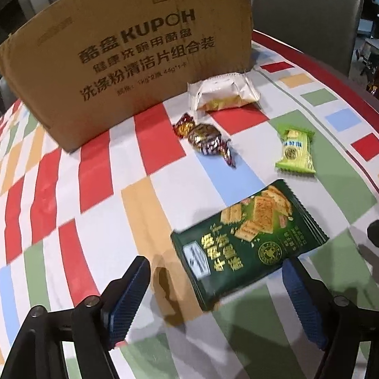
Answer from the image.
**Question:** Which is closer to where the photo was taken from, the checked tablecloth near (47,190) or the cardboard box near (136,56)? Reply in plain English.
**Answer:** Looks like the cardboard box.

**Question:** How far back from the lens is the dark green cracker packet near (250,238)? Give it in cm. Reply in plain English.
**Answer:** About 11.6 cm.

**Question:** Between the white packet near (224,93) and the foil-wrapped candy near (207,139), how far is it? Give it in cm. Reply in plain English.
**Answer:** About 5.3 cm, straight-line.

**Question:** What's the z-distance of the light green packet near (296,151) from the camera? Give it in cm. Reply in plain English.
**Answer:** Its depth is about 13.5 cm.

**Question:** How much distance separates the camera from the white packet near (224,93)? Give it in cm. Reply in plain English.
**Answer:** Maybe 17.1 cm.

